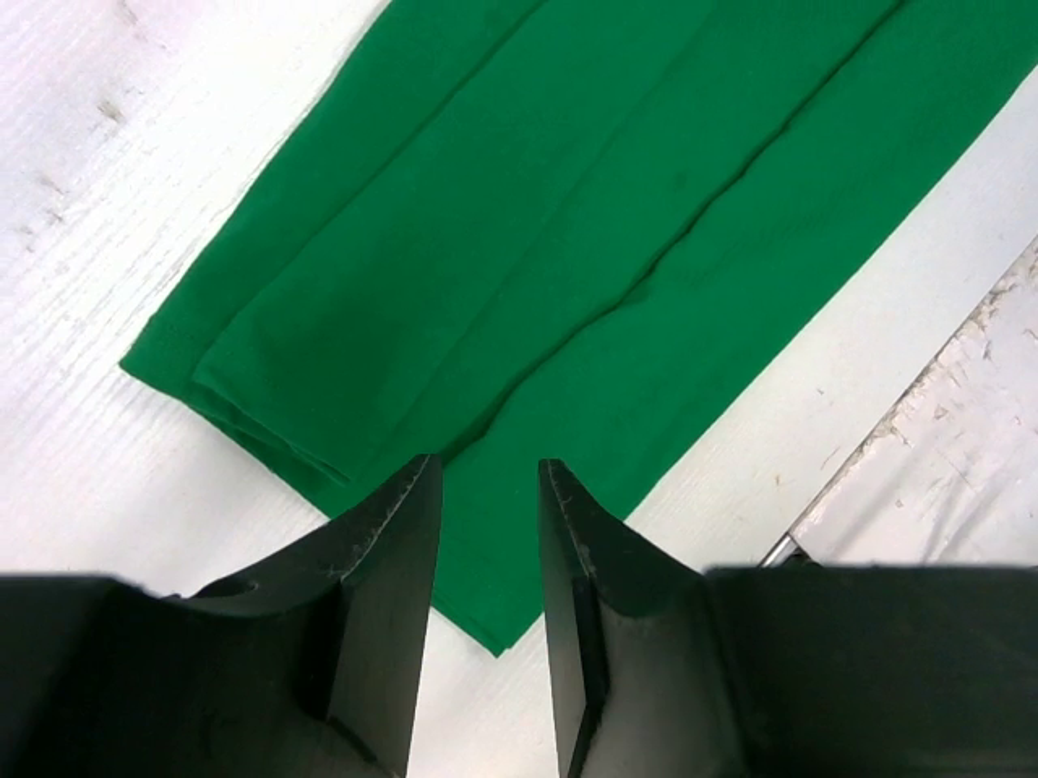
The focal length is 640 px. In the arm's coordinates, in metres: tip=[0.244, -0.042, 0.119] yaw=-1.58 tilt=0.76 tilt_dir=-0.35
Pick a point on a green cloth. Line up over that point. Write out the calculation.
Green cloth: pixel (549, 219)
Where the gripper would land: (420, 399)
Offset right in the image ≈ 0.050 m
Offset up in the image ≈ 0.067 m
Image right, in the arm's axes = (cos(yaw), sin(yaw)) = (cos(-1.58), sin(-1.58)) = (-0.009, -1.000)
Image up, in the arm's axes = (-sin(yaw), cos(yaw)) = (1.000, -0.009)
Move = offset right * image right + offset up * image up = 0.050 * (-0.009, -1.000) + 0.067 * (1.000, -0.009) = (0.067, -0.051) m
New position = tip + move = (0.244, -0.042) + (0.067, -0.051) = (0.311, -0.093) m
Distance to move = sqrt(0.067^2 + (-0.051)^2) = 0.084 m
Lined up already (within 0.02 m)? 0.084 >= 0.02, so no
